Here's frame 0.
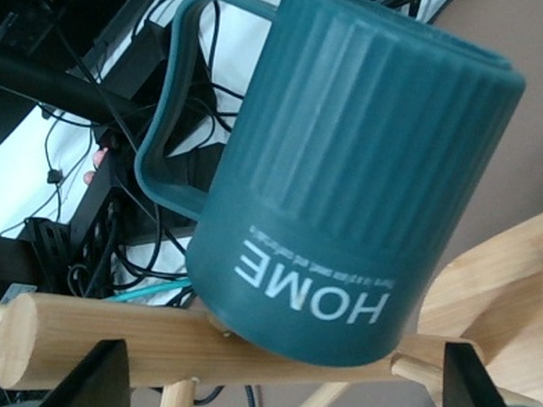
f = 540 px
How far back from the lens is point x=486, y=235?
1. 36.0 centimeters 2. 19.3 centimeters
1.
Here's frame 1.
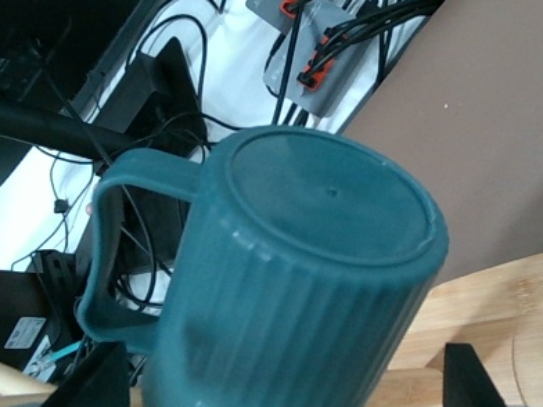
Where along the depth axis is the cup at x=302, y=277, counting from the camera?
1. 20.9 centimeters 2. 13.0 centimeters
2.
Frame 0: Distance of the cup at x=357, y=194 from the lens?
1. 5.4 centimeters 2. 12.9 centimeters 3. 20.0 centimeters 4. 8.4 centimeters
2.
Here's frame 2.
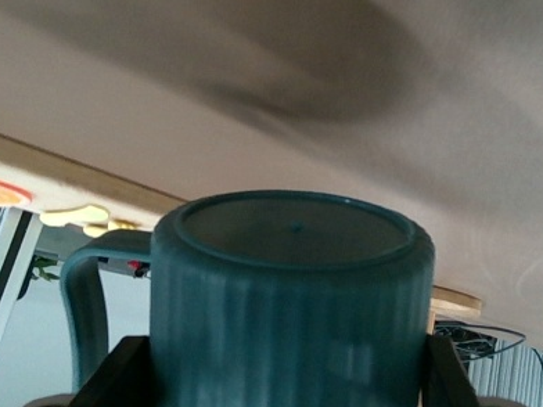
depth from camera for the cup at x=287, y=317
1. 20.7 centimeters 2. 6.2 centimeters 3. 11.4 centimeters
3.
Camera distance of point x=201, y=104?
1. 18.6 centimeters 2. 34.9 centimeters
1.
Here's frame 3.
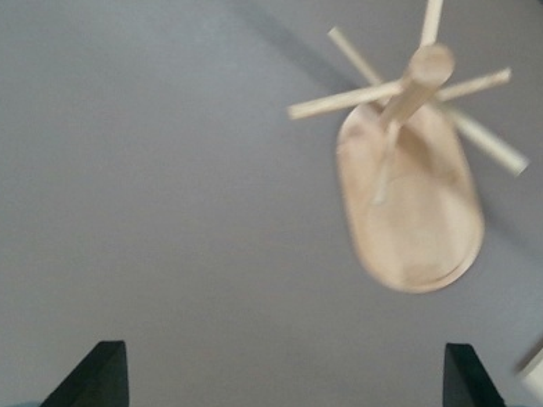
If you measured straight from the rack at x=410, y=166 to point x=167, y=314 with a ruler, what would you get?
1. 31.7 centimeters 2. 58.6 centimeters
1.
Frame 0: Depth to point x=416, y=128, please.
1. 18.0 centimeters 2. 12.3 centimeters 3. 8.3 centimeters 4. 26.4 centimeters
2.
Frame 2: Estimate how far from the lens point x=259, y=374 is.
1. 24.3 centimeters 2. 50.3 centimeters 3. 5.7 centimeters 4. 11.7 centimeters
4.
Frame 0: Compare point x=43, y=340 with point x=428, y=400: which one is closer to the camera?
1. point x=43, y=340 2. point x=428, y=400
1.
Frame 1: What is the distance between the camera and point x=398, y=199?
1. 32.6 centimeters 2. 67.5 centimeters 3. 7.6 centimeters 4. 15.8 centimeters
4.
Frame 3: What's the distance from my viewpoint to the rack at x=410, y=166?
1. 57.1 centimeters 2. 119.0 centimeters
1.
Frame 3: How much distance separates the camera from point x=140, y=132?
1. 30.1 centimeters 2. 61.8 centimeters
2.
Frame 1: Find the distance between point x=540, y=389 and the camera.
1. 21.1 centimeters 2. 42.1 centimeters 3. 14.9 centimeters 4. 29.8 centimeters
4.
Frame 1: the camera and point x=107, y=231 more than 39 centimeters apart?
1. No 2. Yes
1.
